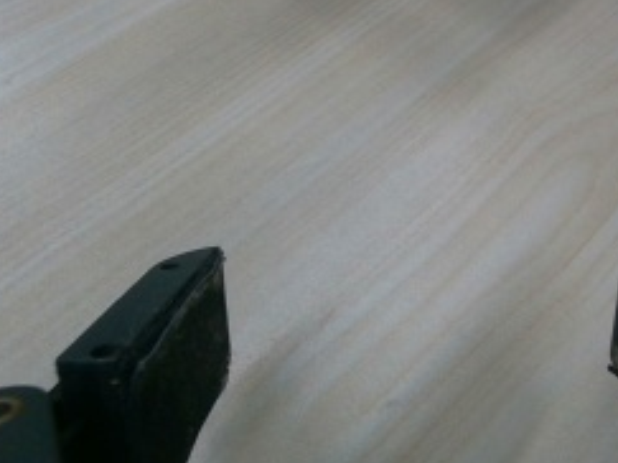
Which is closest to the camera between the spot at pixel (303, 347) and the spot at pixel (596, 164)?
[A] the spot at pixel (303, 347) [B] the spot at pixel (596, 164)
Answer: [A] the spot at pixel (303, 347)
How distant is the spot at pixel (596, 164) from the spot at pixel (372, 342)?
[A] 8 centimeters [B] 16 centimeters [C] 4 centimeters
Answer: [A] 8 centimeters
What's the distance to the spot at pixel (591, 334) from the camera position?
[A] 5 centimeters [B] 12 centimeters [C] 8 centimeters [D] 3 centimeters
Answer: [B] 12 centimeters
The spot at pixel (372, 342) — depth?
[A] 3 centimeters [B] 8 centimeters [C] 5 centimeters [D] 12 centimeters
Answer: [D] 12 centimeters
